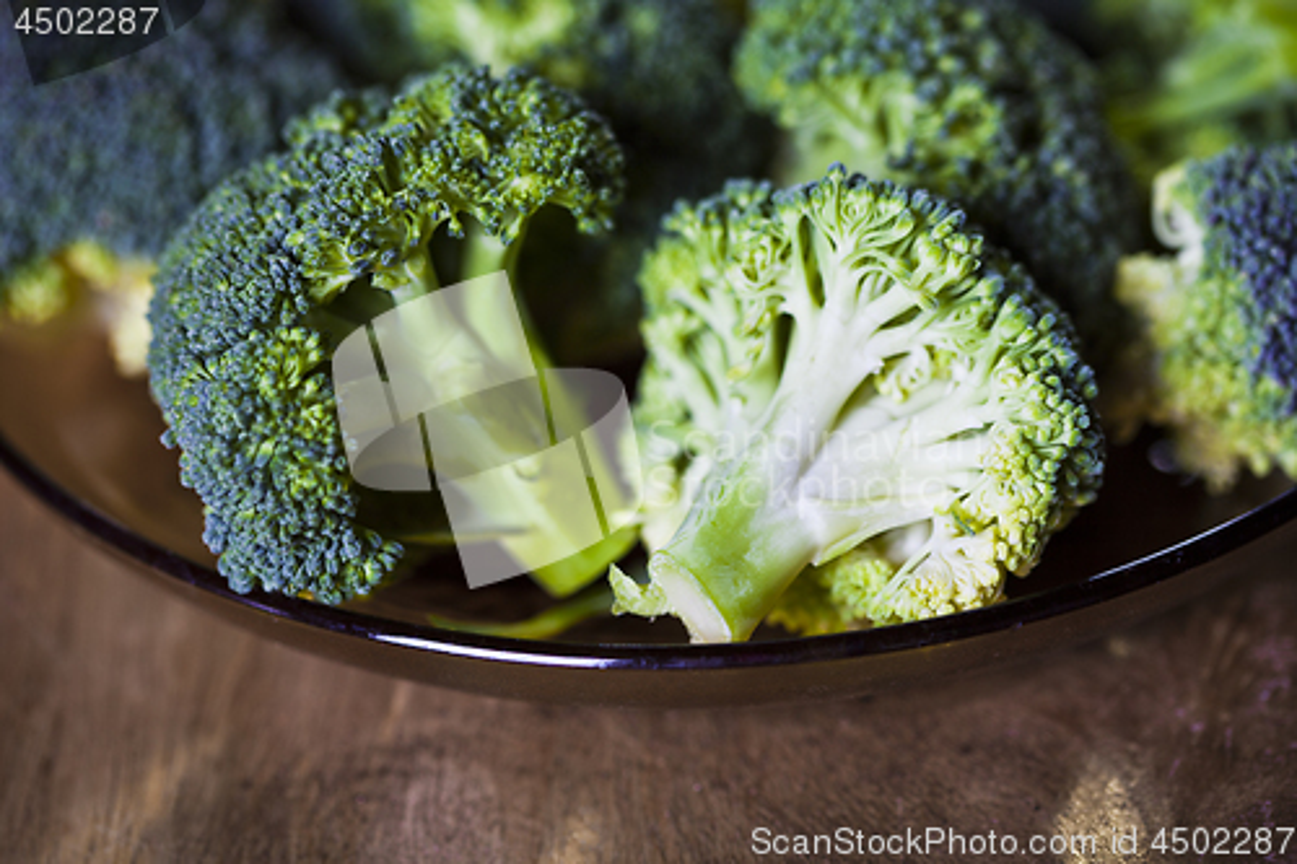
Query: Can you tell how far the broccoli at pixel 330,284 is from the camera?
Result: 16.9cm
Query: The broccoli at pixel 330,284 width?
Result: 6.1cm
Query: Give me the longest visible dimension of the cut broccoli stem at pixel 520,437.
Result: 4.6cm
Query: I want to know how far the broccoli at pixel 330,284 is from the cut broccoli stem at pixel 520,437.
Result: 3.0cm
